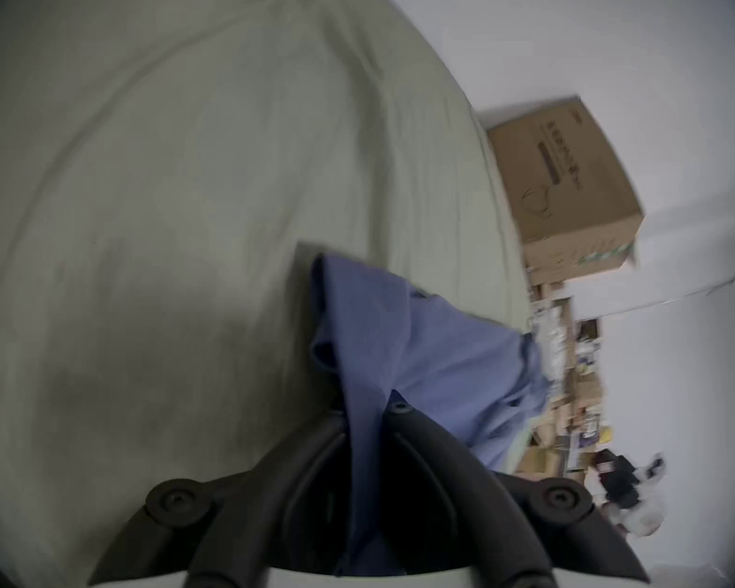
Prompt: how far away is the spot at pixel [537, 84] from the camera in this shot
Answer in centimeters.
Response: 71.1cm

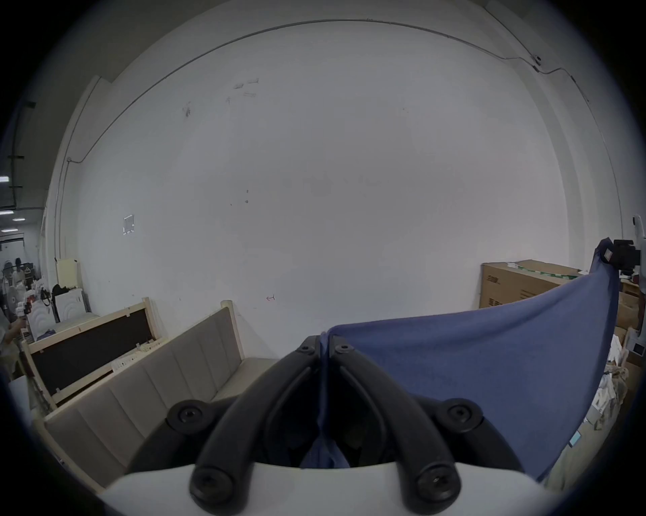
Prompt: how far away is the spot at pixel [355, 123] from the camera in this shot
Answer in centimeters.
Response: 89.2cm

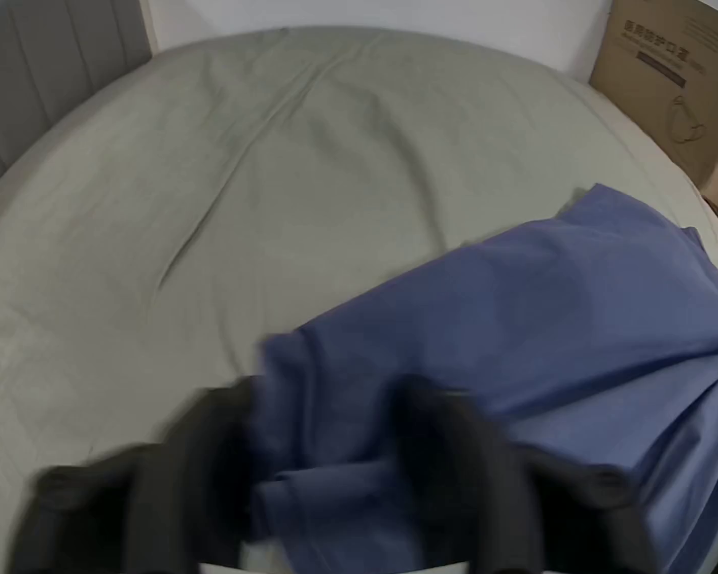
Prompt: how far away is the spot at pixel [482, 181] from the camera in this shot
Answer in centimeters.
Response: 19.0cm

